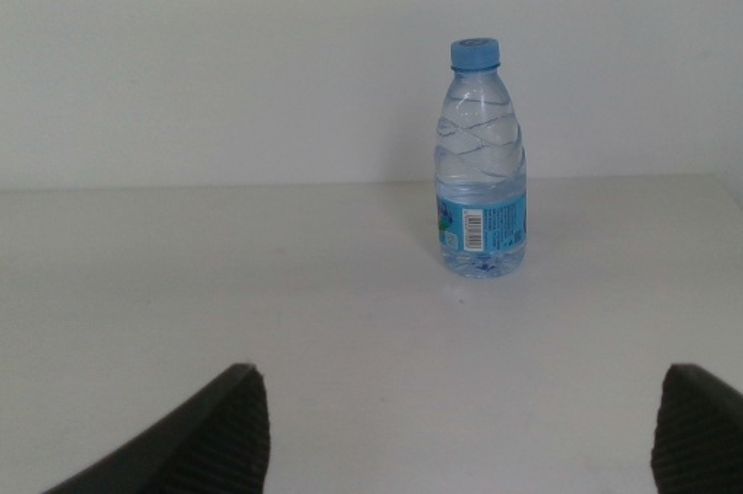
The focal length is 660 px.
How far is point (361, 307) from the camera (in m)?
0.464
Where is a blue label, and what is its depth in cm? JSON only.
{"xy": [479, 227], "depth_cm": 46.6}
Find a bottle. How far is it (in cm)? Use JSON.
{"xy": [479, 140], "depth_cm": 44.6}
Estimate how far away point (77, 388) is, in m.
0.399
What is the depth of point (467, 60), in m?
0.424
